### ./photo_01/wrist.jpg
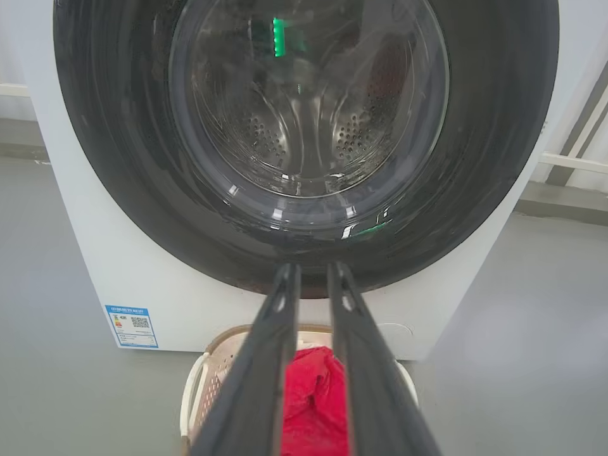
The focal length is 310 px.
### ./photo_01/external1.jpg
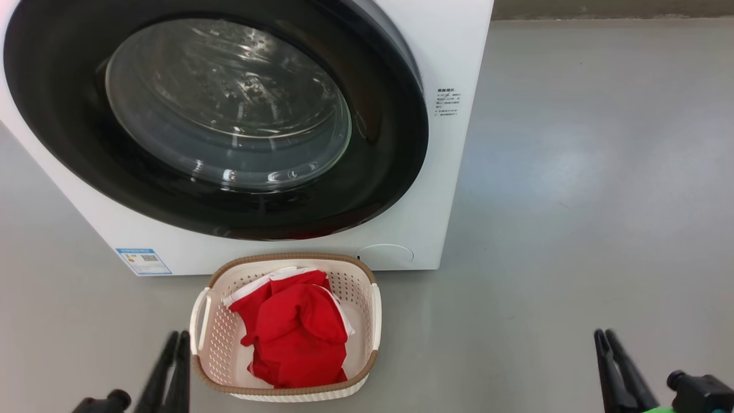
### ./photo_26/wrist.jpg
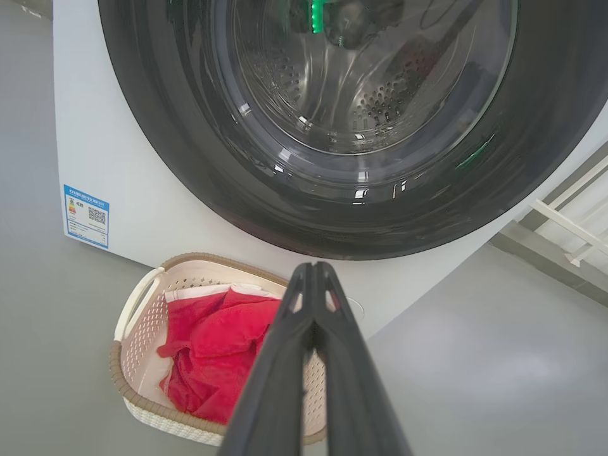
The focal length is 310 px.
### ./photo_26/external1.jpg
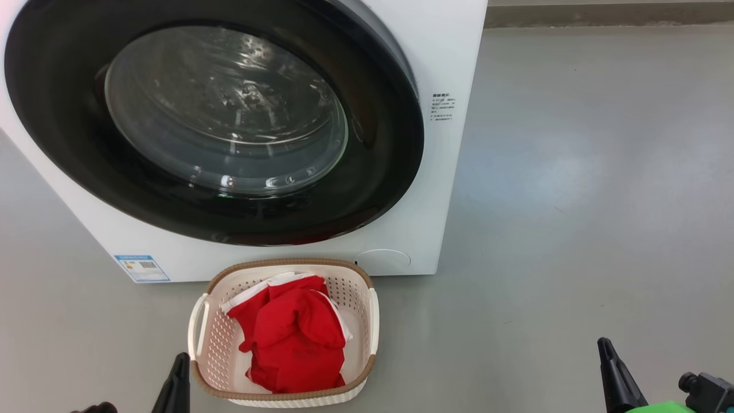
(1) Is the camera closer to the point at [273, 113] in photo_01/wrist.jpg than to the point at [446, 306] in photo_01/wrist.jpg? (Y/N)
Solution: Y.
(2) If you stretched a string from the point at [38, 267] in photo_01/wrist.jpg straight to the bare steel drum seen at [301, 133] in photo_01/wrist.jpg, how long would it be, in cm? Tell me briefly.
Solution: 79 cm
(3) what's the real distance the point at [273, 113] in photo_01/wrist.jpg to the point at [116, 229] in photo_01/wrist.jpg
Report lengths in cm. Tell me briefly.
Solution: About 27 cm.
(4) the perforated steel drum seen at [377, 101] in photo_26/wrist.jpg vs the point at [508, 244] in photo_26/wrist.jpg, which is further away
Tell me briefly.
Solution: Farther: the point at [508, 244] in photo_26/wrist.jpg
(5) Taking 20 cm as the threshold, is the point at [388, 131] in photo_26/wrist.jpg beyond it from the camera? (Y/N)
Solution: Y.
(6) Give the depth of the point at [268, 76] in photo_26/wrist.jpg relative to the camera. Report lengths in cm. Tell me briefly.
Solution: 37 cm from the camera.
